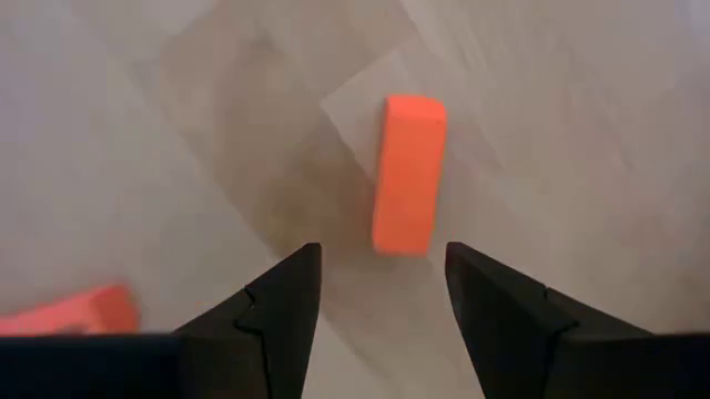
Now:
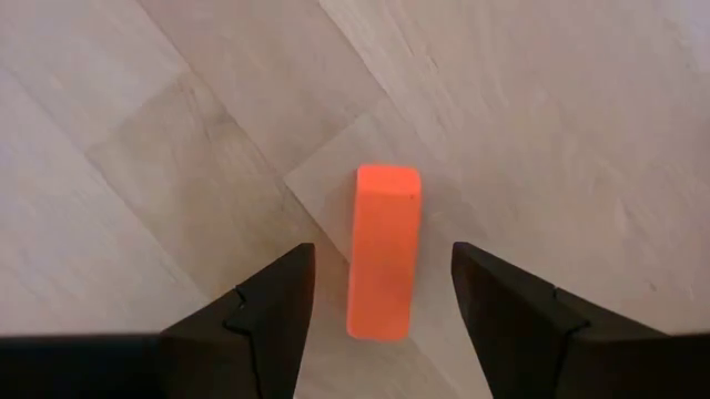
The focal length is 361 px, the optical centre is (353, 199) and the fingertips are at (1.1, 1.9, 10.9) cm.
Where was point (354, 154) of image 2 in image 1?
[385, 83]
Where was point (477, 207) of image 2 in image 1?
[492, 138]
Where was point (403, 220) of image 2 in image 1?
[427, 149]
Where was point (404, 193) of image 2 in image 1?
[429, 123]
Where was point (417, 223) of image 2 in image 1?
[440, 151]
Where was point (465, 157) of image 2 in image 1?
[483, 92]
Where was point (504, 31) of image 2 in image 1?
out of view
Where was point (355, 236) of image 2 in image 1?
[383, 164]
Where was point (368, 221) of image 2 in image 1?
[396, 150]
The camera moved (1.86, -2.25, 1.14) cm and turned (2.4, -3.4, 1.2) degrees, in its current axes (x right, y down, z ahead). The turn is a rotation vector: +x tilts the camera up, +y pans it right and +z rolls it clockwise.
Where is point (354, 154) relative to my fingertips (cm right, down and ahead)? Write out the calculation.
Match in image 1: (385, 83)
Lens distortion: small
Corrected for the turn = (385, 83) rotated by (-2.4, 3.4, -1.2) degrees = (404, 98)
Shift in y = 98 - 154 = -56 px
Pixels from centre = 98 - 199 = -101 px
Depth = (focal length * move down - pixels from centre * move ahead) / shift = (361 * (-2.25) - (-101) * 1.14) / (-56) = (-812.25 - (-115.14)) / (-56) = -697.11 / (-56) = 12.4 cm
Right of the camera = (x - centre x) * depth / focal length = (354 - 353) * 12.4 / 361 = 0.0 cm
Down from the camera = (y - centre y) * depth / focal length = (154 - 199) * 12.4 / 361 = -1.5 cm
From the fingertips = (right, down, depth) - fingertips = (0.0, -1.5, 12.4) - (1.1, 1.9, 10.9) = (-1.1, -3.4, 1.5) cm
Between the fingers? no
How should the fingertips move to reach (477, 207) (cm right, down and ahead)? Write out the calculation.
Match in image 1: (492, 138)
Lens distortion: small
Corrected for the turn = (492, 138) rotated by (-2.4, 3.4, -1.2) degrees = (515, 149)
Shift in y = 149 - 207 = -58 px
Pixels from centre = 149 - 199 = -50 px
Depth = (focal length * move down - pixels from centre * move ahead) / shift = (361 * (-2.25) - (-50) * 1.14) / (-58) = (-812.25 - (-57)) / (-58) = -755.25 / (-58) = 13.0 cm
Right of the camera = (x - centre x) * depth / focal length = (477 - 353) * 13.0 / 361 = 4.5 cm
Down from the camera = (y - centre y) * depth / focal length = (207 - 199) * 13.0 / 361 = 0.3 cm
From the fingertips = (right, down, depth) - fingertips = (4.5, 0.3, 13.0) - (1.1, 1.9, 10.9) = (3.4, -1.6, 2.1) cm
Between the fingers? no
